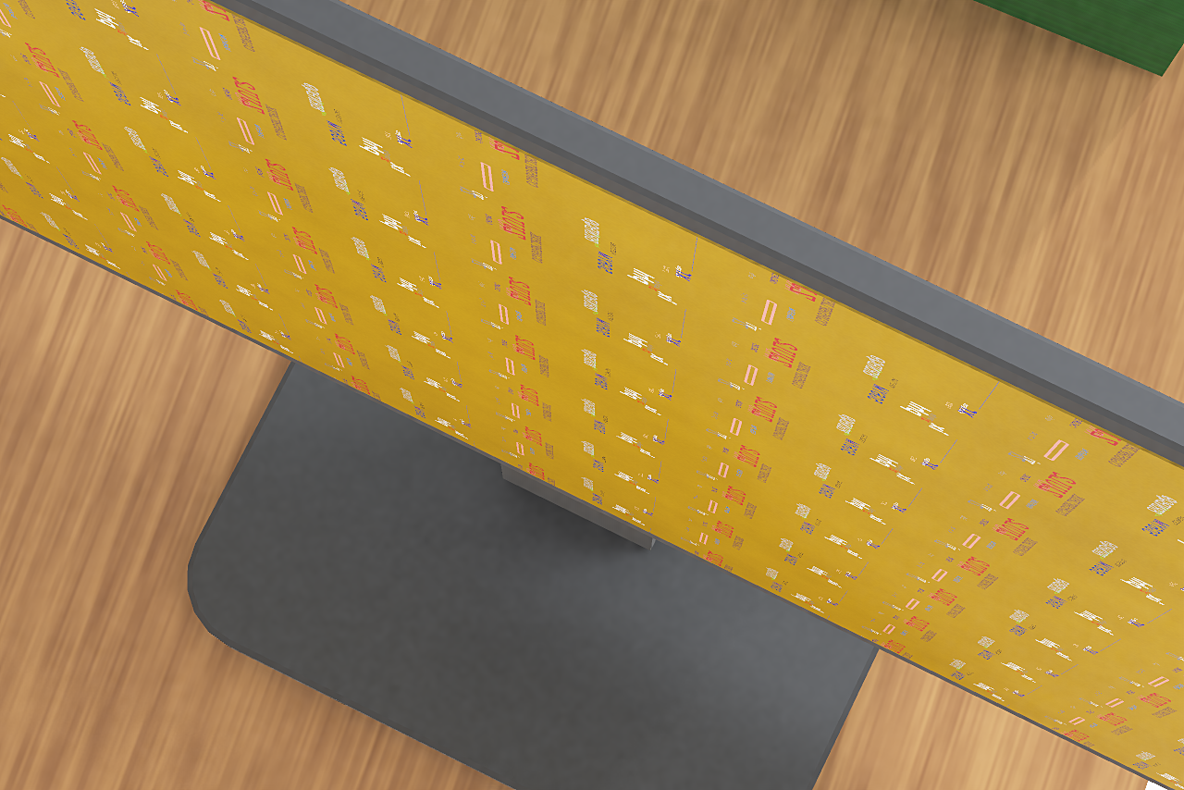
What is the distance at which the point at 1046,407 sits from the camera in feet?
1.63

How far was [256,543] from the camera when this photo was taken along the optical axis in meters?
0.96

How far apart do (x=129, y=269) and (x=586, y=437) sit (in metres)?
0.18

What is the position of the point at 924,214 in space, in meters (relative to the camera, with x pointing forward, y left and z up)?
(0.991, -0.115, 0.062)

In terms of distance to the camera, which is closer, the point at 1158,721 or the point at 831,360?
the point at 831,360

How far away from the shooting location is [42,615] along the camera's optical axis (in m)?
0.96

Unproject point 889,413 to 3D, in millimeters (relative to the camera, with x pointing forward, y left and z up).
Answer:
(557, -58, -4)

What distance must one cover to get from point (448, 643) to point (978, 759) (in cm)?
18.0

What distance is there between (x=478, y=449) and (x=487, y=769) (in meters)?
0.14

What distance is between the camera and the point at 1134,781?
3.128 ft

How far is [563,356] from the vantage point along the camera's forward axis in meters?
0.66

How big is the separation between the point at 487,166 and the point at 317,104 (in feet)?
0.13

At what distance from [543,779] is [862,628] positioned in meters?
0.16

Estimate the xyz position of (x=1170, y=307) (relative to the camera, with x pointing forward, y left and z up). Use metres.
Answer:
(0.984, -0.198, 0.030)

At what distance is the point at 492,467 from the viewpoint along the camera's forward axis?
0.96 meters

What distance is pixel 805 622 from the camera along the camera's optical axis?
0.95m

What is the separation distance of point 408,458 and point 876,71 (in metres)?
0.21

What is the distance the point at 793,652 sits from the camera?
951 millimetres

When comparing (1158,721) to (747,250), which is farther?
(1158,721)

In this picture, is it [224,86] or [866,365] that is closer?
[866,365]

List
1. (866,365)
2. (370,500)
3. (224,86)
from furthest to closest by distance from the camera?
(370,500) → (224,86) → (866,365)

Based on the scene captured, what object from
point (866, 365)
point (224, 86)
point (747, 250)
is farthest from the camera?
point (224, 86)

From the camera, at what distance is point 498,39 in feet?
3.29
